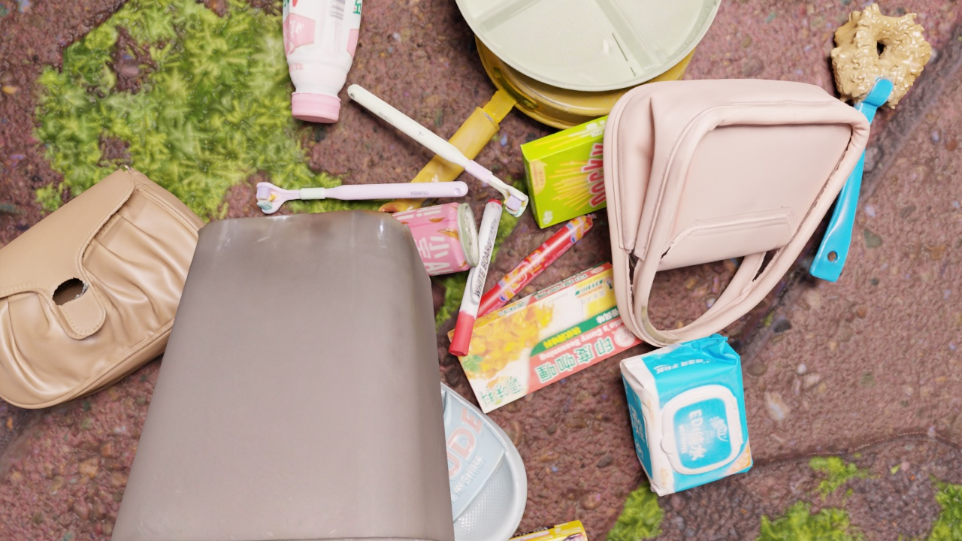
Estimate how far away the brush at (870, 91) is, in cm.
60.8
